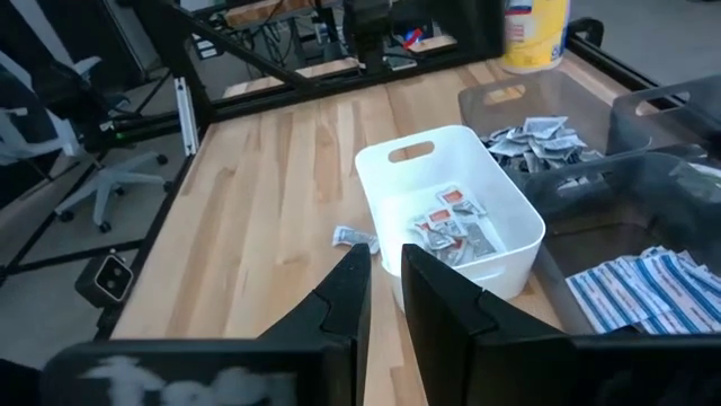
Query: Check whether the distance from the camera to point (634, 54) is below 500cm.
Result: Yep
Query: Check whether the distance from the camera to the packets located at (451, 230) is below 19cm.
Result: Nope
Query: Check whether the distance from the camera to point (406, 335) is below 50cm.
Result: Yep
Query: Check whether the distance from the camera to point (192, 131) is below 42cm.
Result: Nope
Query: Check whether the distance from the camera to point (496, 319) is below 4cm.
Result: Nope
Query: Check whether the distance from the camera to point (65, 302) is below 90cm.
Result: Nope
